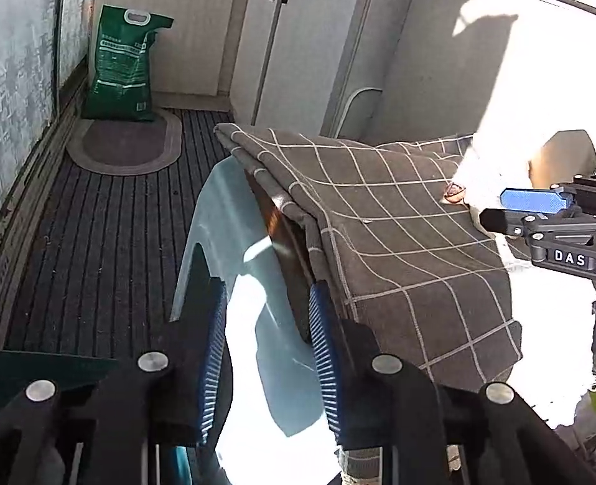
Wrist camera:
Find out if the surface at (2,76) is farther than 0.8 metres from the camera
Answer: No
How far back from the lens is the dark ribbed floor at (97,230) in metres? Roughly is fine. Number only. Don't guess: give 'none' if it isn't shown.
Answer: 0.80
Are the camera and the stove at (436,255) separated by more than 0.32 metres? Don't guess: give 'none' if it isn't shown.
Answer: none
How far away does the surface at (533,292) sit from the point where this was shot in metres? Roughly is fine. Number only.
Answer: 0.22
